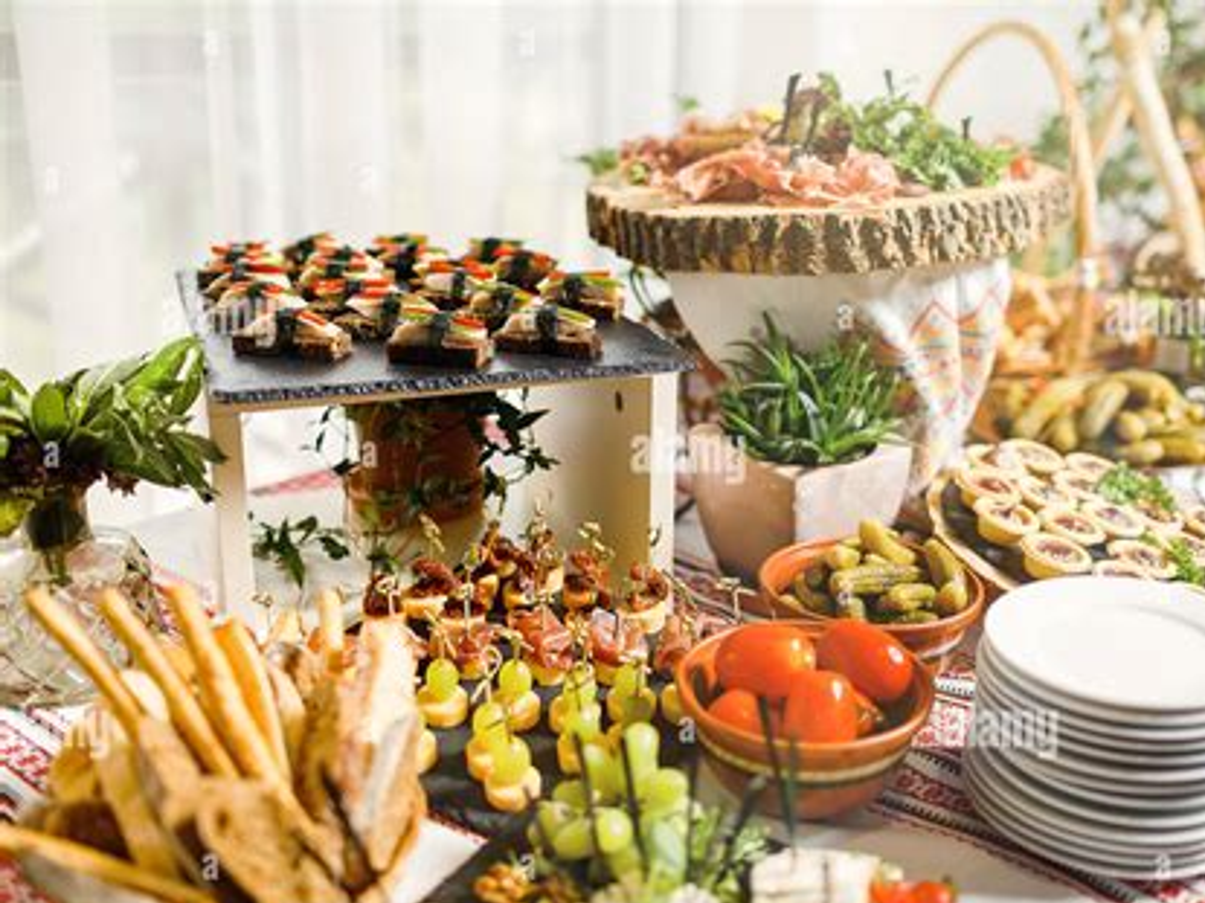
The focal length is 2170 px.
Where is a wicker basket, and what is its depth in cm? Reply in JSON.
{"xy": [1084, 207], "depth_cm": 189.9}
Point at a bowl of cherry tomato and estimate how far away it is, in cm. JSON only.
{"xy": [805, 709], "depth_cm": 134.6}
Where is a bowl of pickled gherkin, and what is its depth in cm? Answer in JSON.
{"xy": [1107, 419], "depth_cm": 193.7}
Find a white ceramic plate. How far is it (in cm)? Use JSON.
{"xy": [1133, 646], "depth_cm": 136.8}
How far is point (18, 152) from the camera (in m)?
1.818
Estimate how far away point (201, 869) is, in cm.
122.3
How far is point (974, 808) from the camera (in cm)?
140.4
